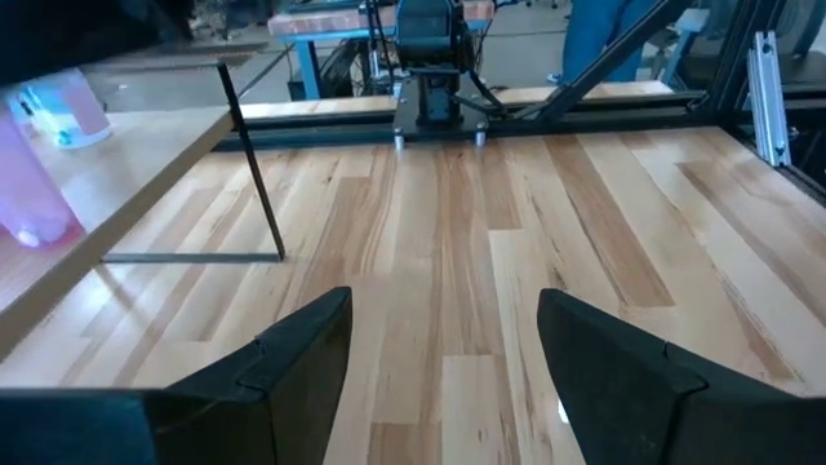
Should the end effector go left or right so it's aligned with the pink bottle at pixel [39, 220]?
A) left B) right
A
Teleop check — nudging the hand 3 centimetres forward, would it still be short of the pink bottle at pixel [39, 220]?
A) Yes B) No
A
